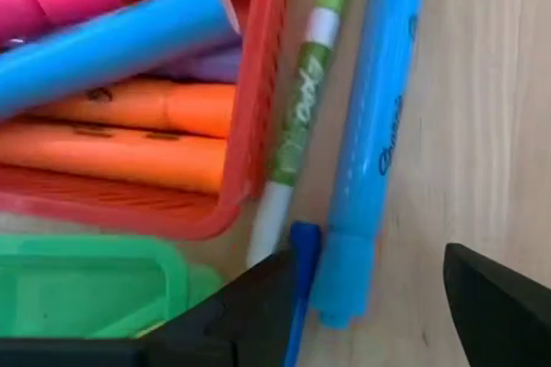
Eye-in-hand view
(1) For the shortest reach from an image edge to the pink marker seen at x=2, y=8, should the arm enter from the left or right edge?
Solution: left
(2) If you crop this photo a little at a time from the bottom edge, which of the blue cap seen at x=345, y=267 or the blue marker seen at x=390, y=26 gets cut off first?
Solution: the blue cap
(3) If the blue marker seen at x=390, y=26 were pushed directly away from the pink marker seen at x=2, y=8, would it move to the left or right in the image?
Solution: right
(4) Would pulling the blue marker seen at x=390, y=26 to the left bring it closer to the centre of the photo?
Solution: yes
